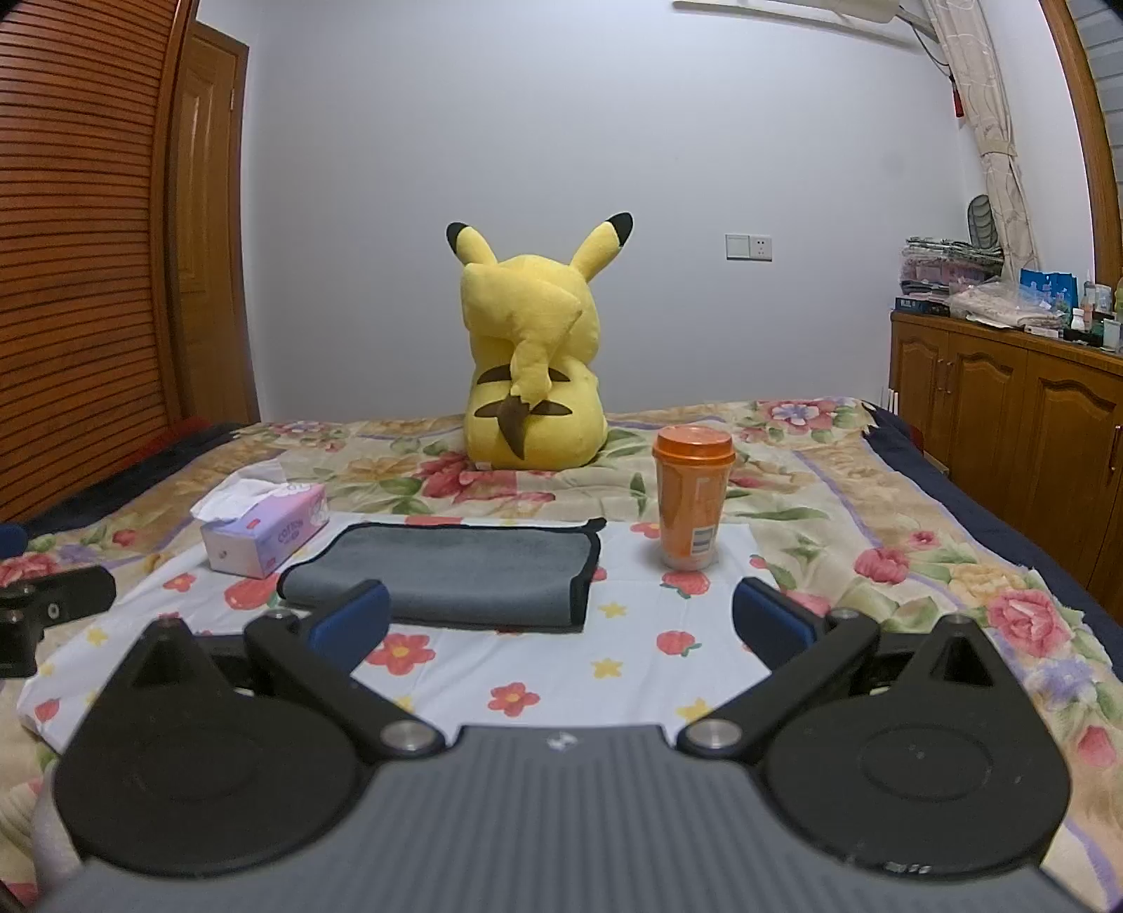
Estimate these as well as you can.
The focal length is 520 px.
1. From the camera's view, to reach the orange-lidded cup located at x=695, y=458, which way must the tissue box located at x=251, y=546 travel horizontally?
right
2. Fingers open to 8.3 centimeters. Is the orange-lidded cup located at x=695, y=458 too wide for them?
no
